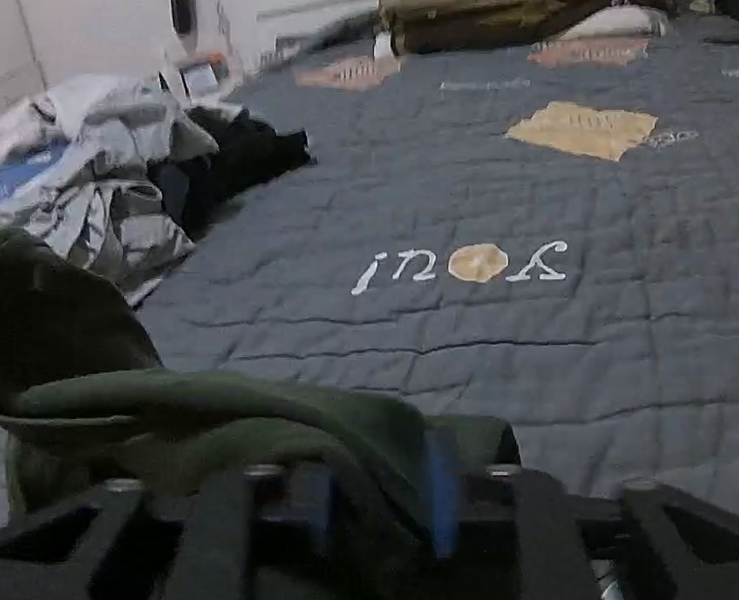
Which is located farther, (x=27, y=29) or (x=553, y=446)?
(x=27, y=29)

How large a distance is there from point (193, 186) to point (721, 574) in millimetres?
752

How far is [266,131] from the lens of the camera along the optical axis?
0.981 m

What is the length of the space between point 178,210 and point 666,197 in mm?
549

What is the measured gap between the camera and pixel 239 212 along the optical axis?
31.62 inches

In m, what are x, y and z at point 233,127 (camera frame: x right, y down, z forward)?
(-0.199, -0.251, 0.890)

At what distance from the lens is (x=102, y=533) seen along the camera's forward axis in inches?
2.83

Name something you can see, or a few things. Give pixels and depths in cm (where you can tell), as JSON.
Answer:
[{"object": "grey quilt", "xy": [562, 317], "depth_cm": 49.1}, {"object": "dark green garment", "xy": [186, 403]}]

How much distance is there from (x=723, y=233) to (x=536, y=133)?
38.3 cm

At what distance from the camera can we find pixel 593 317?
482mm

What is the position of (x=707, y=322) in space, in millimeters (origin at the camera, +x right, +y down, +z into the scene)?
(260, 18, 439)

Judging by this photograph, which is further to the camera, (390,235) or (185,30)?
(185,30)

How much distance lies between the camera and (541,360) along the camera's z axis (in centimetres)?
45.6

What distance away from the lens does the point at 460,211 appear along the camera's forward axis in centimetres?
68.6

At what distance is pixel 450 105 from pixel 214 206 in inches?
18.31

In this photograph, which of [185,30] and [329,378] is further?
[185,30]

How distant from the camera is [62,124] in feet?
3.858

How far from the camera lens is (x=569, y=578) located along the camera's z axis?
2.49 inches
